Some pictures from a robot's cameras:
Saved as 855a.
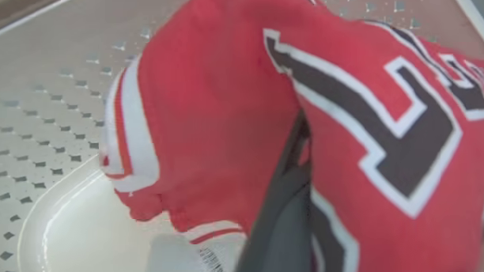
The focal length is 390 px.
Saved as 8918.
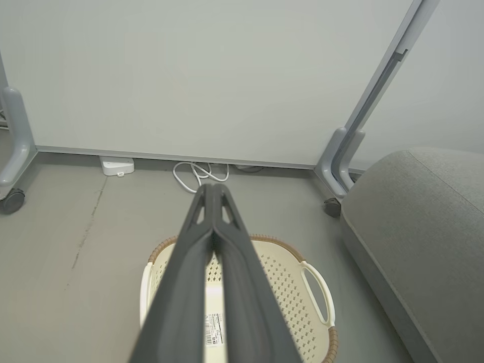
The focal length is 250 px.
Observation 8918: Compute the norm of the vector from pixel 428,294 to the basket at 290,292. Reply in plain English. The direct distance between pixel 428,294 and the basket at 290,292 works out to 23.9 cm.
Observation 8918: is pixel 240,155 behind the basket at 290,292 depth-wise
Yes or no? yes
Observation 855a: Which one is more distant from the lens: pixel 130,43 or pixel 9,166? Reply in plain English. Of pixel 130,43 and pixel 9,166, the one sitting further away is pixel 9,166.
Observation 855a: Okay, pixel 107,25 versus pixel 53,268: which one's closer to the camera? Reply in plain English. Looking at pixel 107,25 and pixel 53,268, the camera sits closer to pixel 107,25.
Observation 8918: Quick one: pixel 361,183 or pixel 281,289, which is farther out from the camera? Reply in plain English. Depth comparison of pixel 281,289 and pixel 361,183: the farther is pixel 361,183.
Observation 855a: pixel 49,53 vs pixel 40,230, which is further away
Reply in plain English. From the camera's viewpoint, the farther of pixel 49,53 and pixel 40,230 is pixel 40,230.
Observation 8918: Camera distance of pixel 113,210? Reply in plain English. The camera is separated from pixel 113,210 by 63.3 cm.
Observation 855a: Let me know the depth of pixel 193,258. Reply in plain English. The depth of pixel 193,258 is 28.0 cm.
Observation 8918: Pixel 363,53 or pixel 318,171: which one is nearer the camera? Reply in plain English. Of pixel 363,53 and pixel 318,171, the one in front from the camera's view is pixel 363,53.
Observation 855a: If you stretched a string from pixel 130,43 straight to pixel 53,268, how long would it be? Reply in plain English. Pixel 130,43 and pixel 53,268 are 16.4 cm apart.
